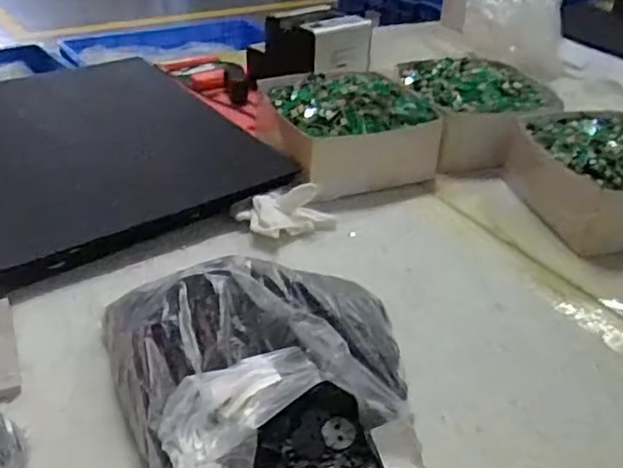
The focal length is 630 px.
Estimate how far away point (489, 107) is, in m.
0.935
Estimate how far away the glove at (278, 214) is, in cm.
75.5
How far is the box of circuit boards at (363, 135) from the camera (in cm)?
89.7
